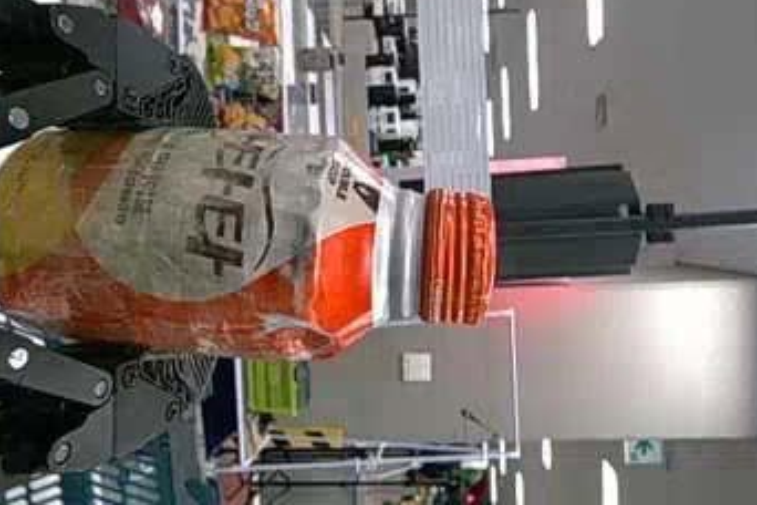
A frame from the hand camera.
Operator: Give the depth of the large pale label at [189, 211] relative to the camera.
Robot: Depth: 12.5 centimeters.
